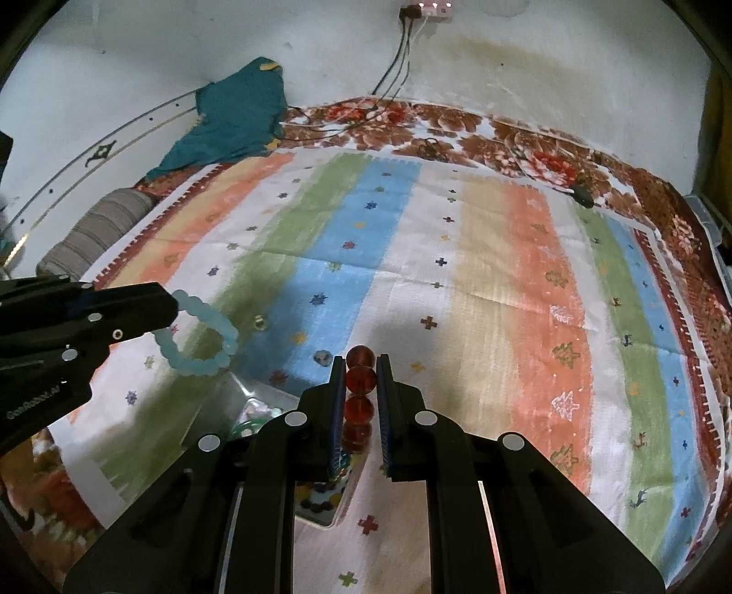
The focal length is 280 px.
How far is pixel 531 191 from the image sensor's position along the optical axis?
543 mm

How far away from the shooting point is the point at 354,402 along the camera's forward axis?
0.380 feet

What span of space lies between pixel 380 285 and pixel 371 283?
0.014m

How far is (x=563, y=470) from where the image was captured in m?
0.198

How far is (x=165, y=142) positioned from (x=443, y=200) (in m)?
1.071

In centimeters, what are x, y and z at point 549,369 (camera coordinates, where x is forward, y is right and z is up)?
(27.8, 22.0, -8.5)

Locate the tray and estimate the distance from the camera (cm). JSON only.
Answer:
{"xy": [261, 411], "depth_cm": 25.7}

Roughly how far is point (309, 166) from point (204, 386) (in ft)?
1.797

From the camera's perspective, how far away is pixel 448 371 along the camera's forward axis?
0.944 feet

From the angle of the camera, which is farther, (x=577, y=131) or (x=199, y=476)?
(x=577, y=131)

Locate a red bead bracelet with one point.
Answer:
[360, 398]

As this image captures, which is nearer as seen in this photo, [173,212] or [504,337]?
[504,337]

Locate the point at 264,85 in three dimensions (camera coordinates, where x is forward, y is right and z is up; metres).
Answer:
(0.784, -0.380, 0.804)

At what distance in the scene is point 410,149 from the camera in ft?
2.206

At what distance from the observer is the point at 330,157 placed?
2.134ft

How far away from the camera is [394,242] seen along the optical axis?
426mm

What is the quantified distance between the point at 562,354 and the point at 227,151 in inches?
37.25

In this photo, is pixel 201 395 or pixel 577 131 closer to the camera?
pixel 201 395

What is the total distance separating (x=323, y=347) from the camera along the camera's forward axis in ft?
1.039
